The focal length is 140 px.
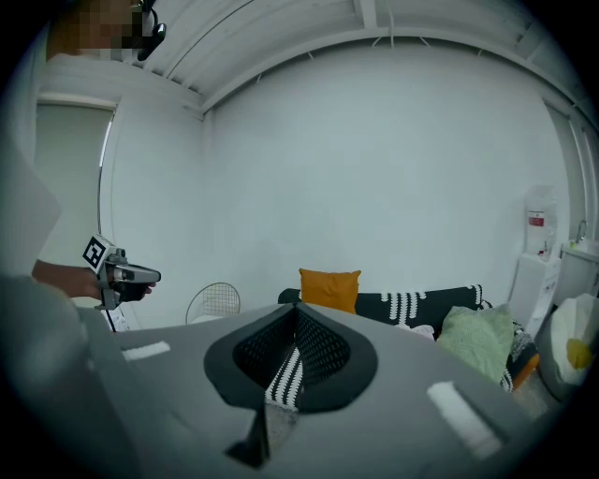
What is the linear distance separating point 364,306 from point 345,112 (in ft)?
5.36

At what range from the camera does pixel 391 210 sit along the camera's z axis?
93.9 centimetres

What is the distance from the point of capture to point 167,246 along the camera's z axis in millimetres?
1130

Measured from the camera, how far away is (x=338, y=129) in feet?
3.23

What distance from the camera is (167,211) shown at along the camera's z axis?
1.13 metres

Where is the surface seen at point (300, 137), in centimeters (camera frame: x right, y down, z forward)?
(2.9, -88.2, 111.0)

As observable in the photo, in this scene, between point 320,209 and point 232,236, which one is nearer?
point 320,209

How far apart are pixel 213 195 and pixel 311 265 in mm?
1355

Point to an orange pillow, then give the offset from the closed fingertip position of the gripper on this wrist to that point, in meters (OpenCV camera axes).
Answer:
[328,287], offset (0.231, 0.319, 0.858)

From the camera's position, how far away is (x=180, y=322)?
3.682 feet

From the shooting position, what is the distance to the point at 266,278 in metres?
1.38

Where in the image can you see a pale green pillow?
(476, 340)

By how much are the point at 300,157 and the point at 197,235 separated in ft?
4.60

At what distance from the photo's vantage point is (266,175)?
1268 millimetres

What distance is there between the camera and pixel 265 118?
3.888ft

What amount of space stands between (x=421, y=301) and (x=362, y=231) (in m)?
0.79

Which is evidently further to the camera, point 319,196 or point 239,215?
point 239,215

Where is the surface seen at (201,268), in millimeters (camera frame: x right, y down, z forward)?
(-1131, 381, 1459)

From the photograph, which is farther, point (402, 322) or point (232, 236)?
point (232, 236)
